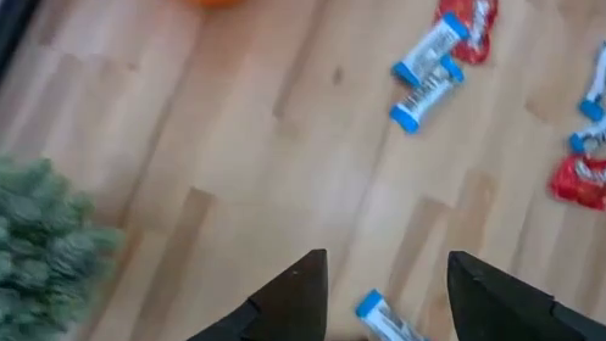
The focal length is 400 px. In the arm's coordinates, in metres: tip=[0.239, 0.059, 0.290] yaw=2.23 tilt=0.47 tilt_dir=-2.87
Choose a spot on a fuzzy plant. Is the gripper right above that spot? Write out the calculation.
Fuzzy plant: pixel (37, 262)
Going straight down, the gripper lands at: (309, 241)
Gap right in the image ≈ -0.184 m
Gap up in the image ≈ -0.011 m
Image right, in the arm's axes = (cos(yaw), sin(yaw)) = (cos(2.23), sin(2.23)) = (-0.612, 0.790)
Image up, in the arm's axes = (-sin(yaw), cos(yaw)) = (-0.790, -0.612)
Move = gap right × image right + gap up × image up = -0.184 × (-0.612, 0.790) + (-0.011) × (-0.790, -0.612) = (0.121, -0.139) m
Target = tip + move = (0.239, 0.059) + (0.121, -0.139) = (0.360, -0.080) m
Length of the move = √(0.121² + (-0.139)²) = 0.184 m
Lined up (within 0.02 m)? 0.184 ≥ 0.02, so no
